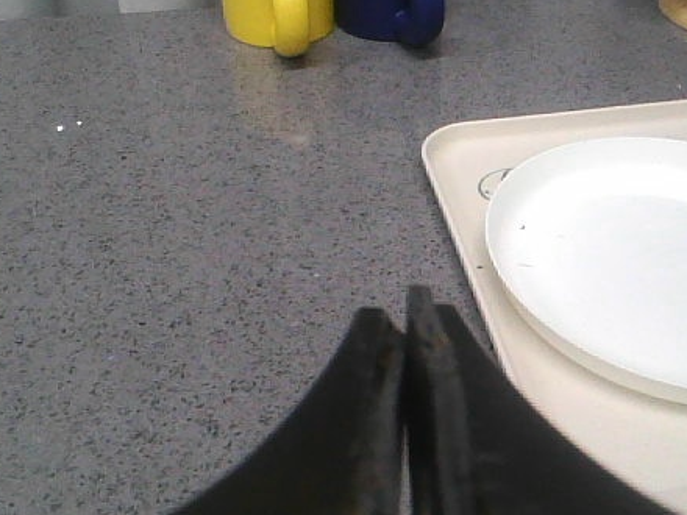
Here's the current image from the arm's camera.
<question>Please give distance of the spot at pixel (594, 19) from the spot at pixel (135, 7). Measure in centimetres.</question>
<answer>38</answer>
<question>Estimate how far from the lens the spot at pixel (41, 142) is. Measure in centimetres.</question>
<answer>49</answer>
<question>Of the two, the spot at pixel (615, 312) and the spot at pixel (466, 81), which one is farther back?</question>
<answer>spot at pixel (466, 81)</answer>
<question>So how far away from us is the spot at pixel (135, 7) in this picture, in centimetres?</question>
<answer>64</answer>
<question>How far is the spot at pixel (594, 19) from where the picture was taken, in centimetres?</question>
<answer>60</answer>
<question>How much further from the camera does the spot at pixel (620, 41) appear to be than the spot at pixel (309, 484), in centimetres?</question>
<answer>50</answer>
